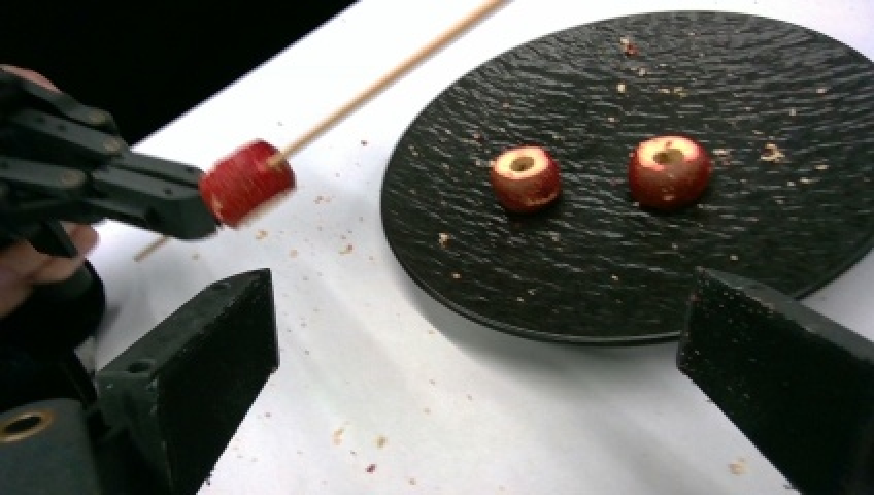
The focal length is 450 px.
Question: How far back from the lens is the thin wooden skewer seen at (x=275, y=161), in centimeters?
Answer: 14.7 cm

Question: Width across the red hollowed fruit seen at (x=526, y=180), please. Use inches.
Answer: 1.1 in

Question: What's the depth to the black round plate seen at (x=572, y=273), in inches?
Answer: 6.7 in

